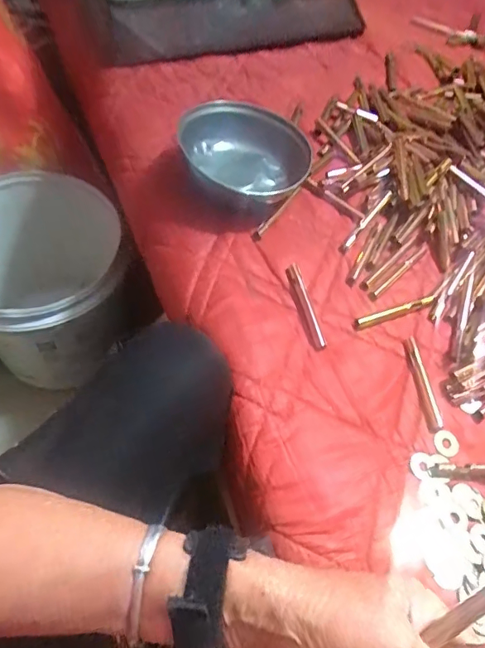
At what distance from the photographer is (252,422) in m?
0.392

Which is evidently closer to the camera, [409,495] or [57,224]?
[409,495]

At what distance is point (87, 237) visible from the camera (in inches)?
34.96

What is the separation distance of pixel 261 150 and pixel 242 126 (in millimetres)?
32

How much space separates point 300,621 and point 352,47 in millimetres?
709

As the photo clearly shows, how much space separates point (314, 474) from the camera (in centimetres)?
37.3

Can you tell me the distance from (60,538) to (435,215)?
455 mm

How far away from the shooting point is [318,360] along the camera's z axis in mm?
430

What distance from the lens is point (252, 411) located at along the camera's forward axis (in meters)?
0.396

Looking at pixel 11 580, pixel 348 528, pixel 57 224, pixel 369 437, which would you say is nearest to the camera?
pixel 11 580

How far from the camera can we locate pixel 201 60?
23.39 inches

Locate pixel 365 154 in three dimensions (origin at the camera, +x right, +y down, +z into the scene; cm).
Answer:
(13.9, -19.2, 54.7)

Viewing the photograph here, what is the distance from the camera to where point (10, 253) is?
2.907 ft

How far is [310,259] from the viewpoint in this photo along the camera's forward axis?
490 mm

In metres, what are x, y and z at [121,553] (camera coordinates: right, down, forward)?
(-0.068, 0.128, 0.269)

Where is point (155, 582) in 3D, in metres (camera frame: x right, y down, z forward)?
(-0.047, 0.139, 0.261)

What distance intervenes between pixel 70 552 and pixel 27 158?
0.745m

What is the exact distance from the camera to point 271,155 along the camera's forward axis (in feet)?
1.768

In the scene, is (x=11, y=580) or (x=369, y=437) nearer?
(x=11, y=580)

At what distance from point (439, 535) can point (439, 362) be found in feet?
0.516

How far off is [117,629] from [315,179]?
0.450 m

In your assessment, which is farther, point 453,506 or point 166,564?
point 453,506

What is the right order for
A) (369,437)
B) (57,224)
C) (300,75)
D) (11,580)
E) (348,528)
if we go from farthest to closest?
(57,224) > (300,75) > (369,437) > (348,528) > (11,580)
